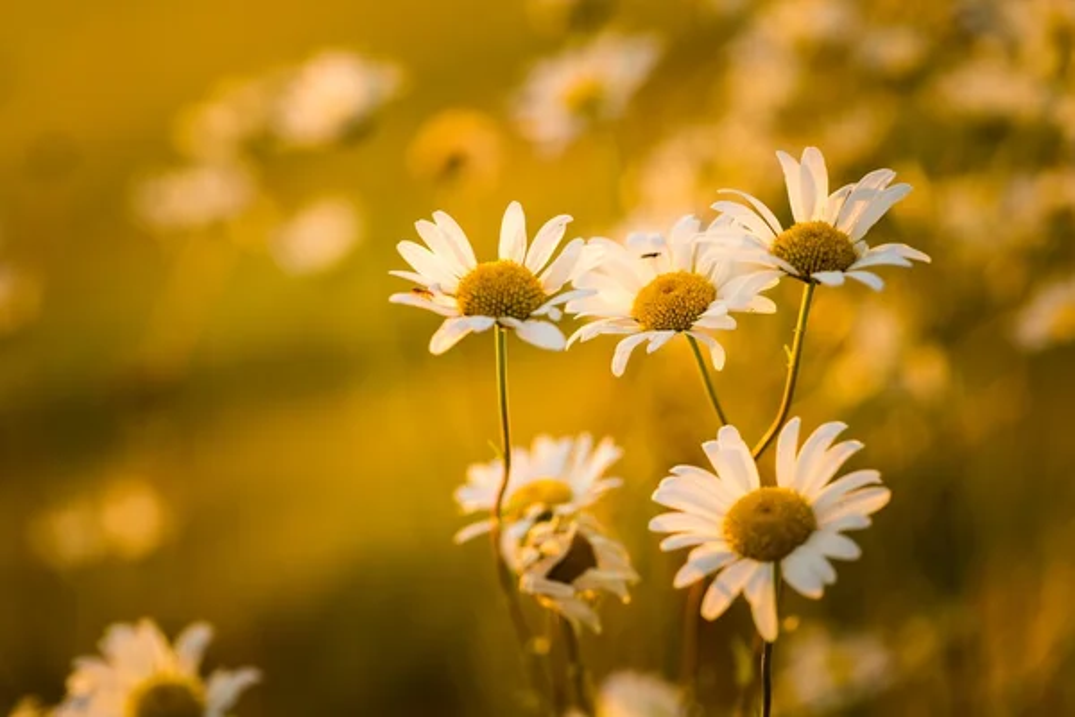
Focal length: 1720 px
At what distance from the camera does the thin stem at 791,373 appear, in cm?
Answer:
About 30.0 cm.
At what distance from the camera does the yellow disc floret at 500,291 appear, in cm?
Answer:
About 32.6 cm.
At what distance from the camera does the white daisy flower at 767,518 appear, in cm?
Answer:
About 29.8 cm.
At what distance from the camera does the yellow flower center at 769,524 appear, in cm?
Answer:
About 29.7 cm.
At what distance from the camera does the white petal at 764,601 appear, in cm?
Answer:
About 29.1 cm.
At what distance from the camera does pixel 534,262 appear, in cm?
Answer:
About 33.9 cm.
